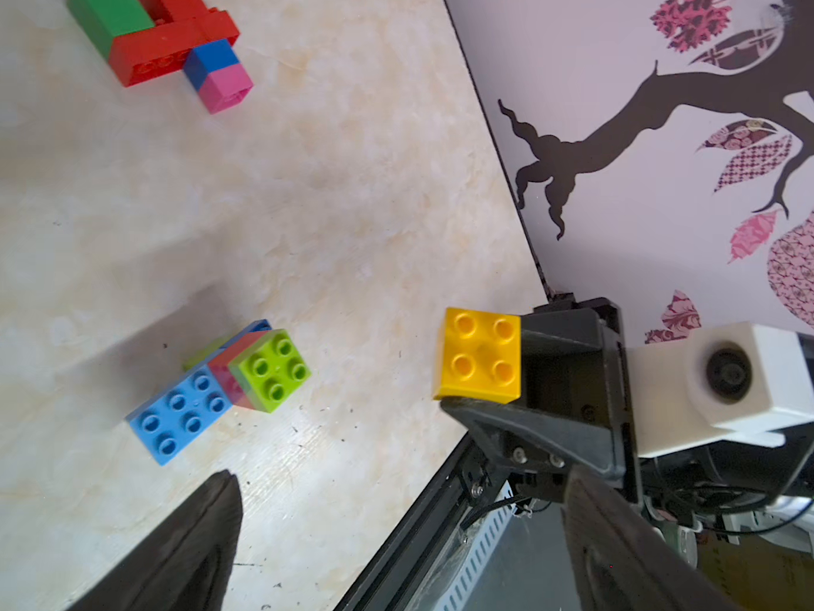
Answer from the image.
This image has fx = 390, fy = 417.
A grasp on the yellow lego brick requires a jaw opening of about 0.033 metres.
